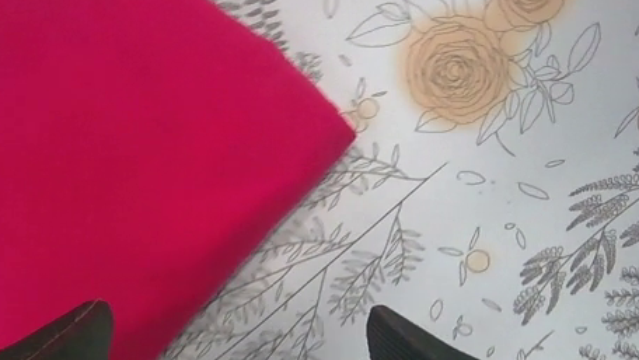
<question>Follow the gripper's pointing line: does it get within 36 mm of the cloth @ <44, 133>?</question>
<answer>no</answer>
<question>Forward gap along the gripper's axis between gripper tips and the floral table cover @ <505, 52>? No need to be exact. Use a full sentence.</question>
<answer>In the pointing direction, the distance still to close between the jaws and the floral table cover is 117 mm.</answer>
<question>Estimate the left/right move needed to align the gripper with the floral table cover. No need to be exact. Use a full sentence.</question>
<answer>I need to move sideways to line up with the floral table cover, and the move is 106 mm right.</answer>
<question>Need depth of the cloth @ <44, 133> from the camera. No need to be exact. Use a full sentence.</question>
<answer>Along the camera's viewing axis, the cloth @ <44, 133> is 214 mm out.</answer>
